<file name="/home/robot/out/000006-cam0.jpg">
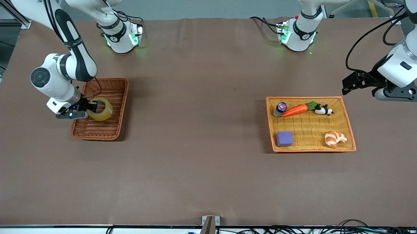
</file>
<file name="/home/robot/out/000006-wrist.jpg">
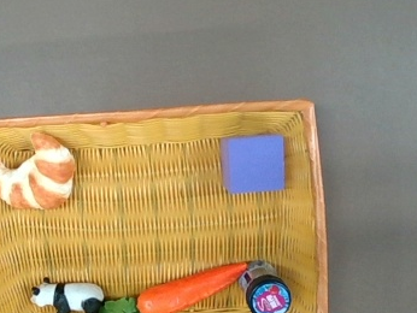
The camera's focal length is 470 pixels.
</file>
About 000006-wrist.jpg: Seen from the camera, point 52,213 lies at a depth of 56.8 centimetres.
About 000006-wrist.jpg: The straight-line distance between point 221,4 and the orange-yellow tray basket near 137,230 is 29.3 centimetres.
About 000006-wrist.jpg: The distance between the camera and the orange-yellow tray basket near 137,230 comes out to 57.9 centimetres.
